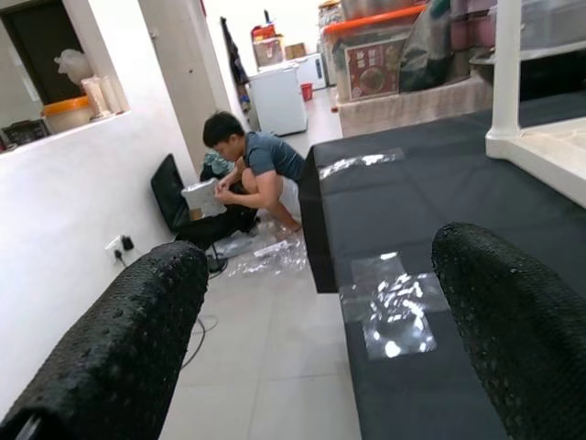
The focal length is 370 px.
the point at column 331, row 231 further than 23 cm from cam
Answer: yes
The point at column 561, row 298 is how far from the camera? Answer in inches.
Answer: About 2.5 in.
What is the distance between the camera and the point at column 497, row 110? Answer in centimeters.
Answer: Approximately 58.3 cm.
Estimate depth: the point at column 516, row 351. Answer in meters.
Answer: 0.067 m from the camera.
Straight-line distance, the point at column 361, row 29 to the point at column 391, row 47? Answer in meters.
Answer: Best guess: 0.116 m.
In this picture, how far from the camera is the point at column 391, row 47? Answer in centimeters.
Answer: Maybe 123.8 cm.
